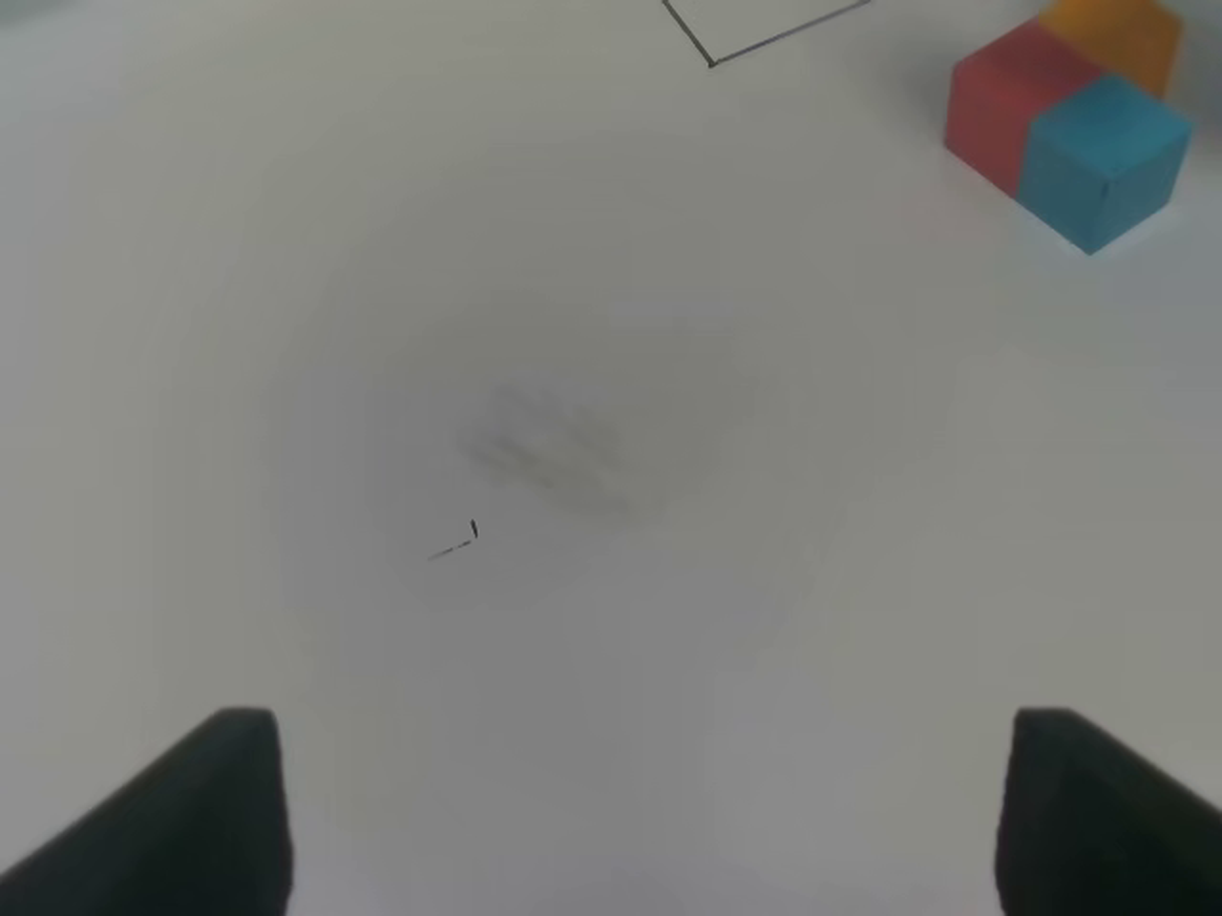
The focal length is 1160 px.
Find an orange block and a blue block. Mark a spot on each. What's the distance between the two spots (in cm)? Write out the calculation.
Orange block: pixel (1127, 37), depth ≈ 38.7 cm
Blue block: pixel (1104, 151), depth ≈ 37.2 cm
Offset across the image ≈ 4.4 cm
Depth offset = 38.7 − 37.2 = 1.5 cm
Straight-line distance = √(offset across the image² + depth offset²) = √(4.4² + 1.5²) = 4.6 cm
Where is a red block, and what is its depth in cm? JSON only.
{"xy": [1020, 75], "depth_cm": 39.0}
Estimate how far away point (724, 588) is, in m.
0.34
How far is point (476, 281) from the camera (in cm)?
42.8
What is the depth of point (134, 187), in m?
0.49
